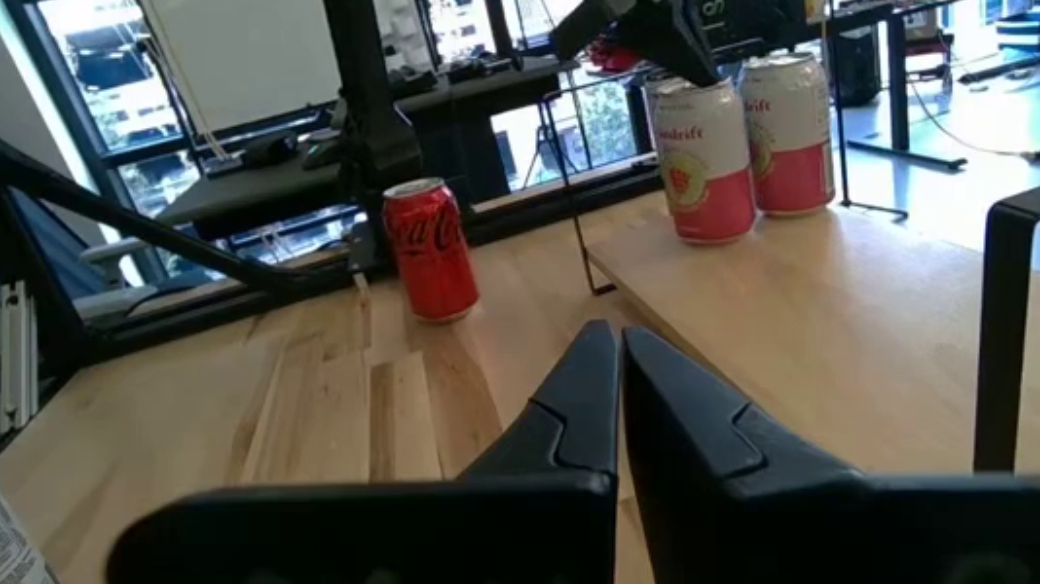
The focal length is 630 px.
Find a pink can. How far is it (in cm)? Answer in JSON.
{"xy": [785, 80], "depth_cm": 47.1}
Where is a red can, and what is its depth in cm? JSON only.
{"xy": [423, 211], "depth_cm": 54.0}
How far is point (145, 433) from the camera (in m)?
0.507
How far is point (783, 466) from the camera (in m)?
0.060
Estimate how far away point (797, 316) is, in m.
0.379
